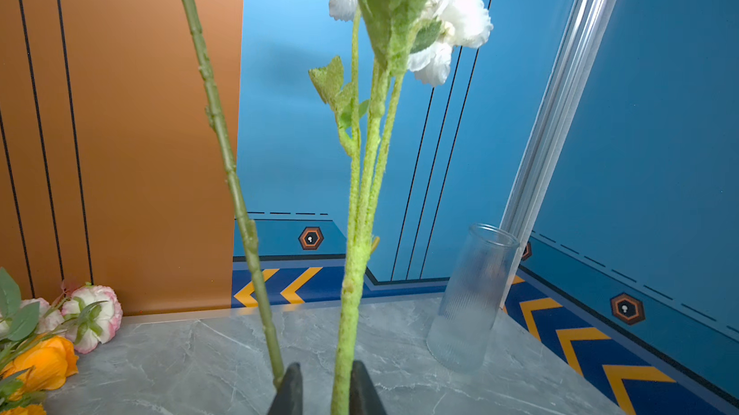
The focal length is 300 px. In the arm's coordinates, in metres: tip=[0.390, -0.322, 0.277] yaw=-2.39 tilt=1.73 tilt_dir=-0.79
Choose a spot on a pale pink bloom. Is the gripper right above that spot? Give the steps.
Pale pink bloom: pixel (108, 315)
Going straight down, the gripper lands: below the picture
Error right in the picture ≈ -0.248 m
Error up in the picture ≈ 0.272 m
Picture right, in the arm's axes = (cos(yaw), sin(yaw)) = (cos(-2.39), sin(-2.39)) = (-0.731, -0.683)
Picture up, in the arm's axes = (-sin(yaw), cos(yaw)) = (0.683, -0.731)
Move = error right * picture right + error up * picture up = -0.248 * (-0.731, -0.683) + 0.272 * (0.683, -0.731) = (0.367, -0.029) m
Target = tip + move = (0.390, -0.322) + (0.367, -0.029) = (0.757, -0.351) m
Distance to move = sqrt(0.367^2 + (-0.029)^2) = 0.368 m
Lined up (within 0.02 m)? 0.368 >= 0.02, so no
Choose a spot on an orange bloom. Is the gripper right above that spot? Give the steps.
Orange bloom: pixel (51, 358)
Going straight down, the gripper lands: below the picture
Error right in the picture ≈ -0.267 m
Error up in the picture ≈ 0.205 m
Picture right, in the arm's axes = (cos(yaw), sin(yaw)) = (cos(-2.39), sin(-2.39)) = (-0.731, -0.683)
Picture up, in the arm's axes = (-sin(yaw), cos(yaw)) = (0.683, -0.731)
Move = error right * picture right + error up * picture up = -0.267 * (-0.731, -0.683) + 0.205 * (0.683, -0.731) = (0.335, 0.033) m
Target = tip + move = (0.390, -0.322) + (0.335, 0.033) = (0.725, -0.289) m
Distance to move = sqrt(0.335^2 + 0.033^2) = 0.337 m
Lined up (within 0.02 m)? 0.337 >= 0.02, so no
